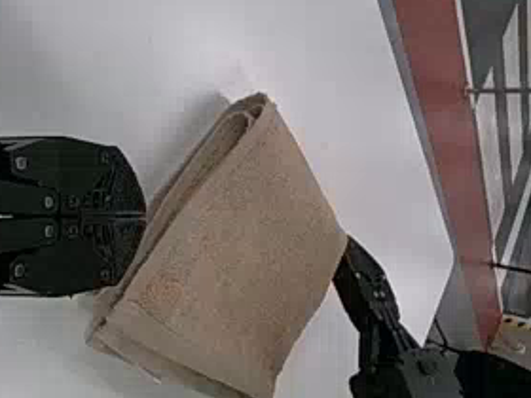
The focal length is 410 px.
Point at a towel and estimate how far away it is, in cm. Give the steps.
Pixel: (232, 254)
Opposite edges: (171, 380), (290, 132)
Apparent size = √((290 − 171)² + (380 − 132)²) = 275 px
Actual size ≈ 20.1 cm
Depth = focal length × actual size ÷ apparent size = 410 × 20.1 ÷ 275 = 30.0 cm
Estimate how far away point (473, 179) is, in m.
3.904
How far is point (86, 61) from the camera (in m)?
0.235
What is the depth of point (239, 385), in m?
0.318
